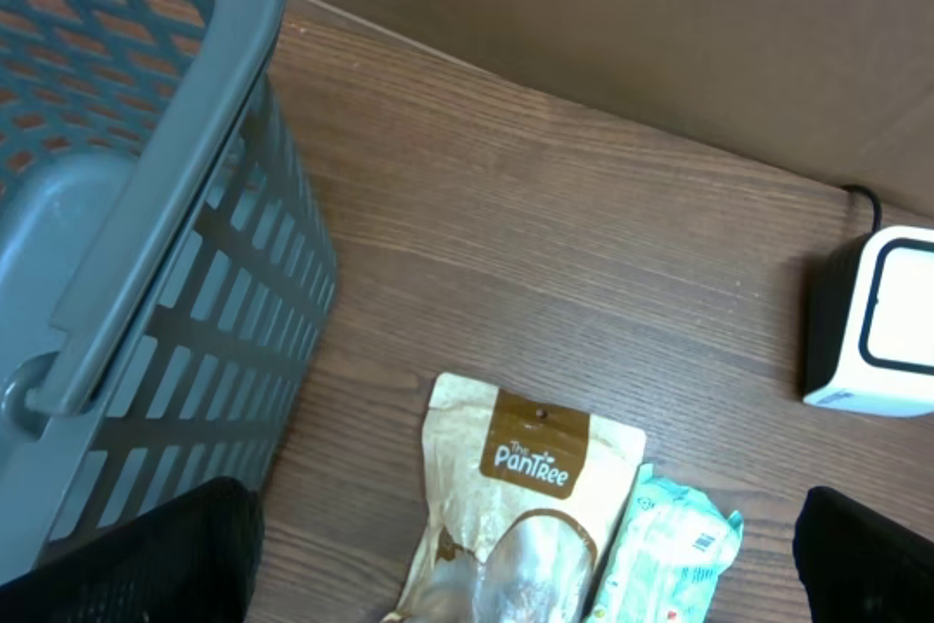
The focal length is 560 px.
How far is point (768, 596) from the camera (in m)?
0.389
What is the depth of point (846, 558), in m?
0.082
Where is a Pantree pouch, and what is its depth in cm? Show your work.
Pixel: (531, 461)
Edges: (427, 499), (606, 544)
Apparent size = √((606 − 427)² + (544 − 499)²) = 185 px
Real size ≈ 12.3 cm
Distance from the camera = focal length × real size / apparent size = 560 × 12.3 / 185 = 37.2 cm
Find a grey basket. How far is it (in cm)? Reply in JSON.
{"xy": [151, 251], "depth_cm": 14.8}
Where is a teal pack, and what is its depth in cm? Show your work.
Pixel: (678, 542)
Edges: (616, 541), (717, 577)
Apparent size = √((717 − 616)² + (577 − 541)²) = 107 px
Real size ≈ 7.3 cm
Distance from the camera = focal length × real size / apparent size = 560 × 7.3 / 107 = 38.2 cm
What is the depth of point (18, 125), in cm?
36.3
